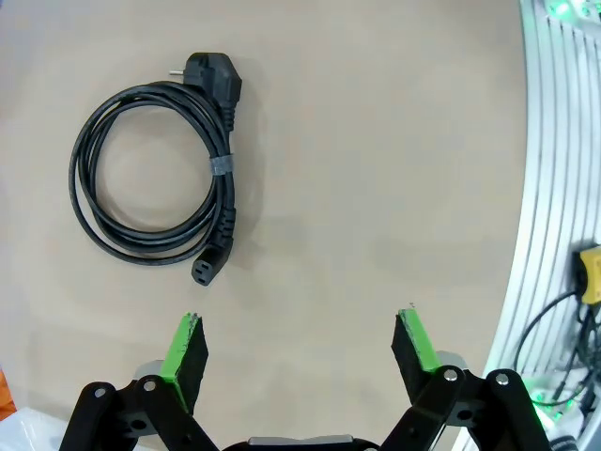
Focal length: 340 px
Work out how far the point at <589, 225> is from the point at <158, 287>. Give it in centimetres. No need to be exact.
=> That's roughly 62cm.
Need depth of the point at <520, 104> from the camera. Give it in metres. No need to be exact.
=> It's roughly 0.25m from the lens.
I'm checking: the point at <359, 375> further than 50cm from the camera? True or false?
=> False.
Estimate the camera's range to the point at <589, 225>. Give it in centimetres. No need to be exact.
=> That's 41cm.
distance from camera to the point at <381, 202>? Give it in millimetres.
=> It's roughly 266mm from the lens.
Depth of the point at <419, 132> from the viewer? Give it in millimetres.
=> 256mm from the camera.
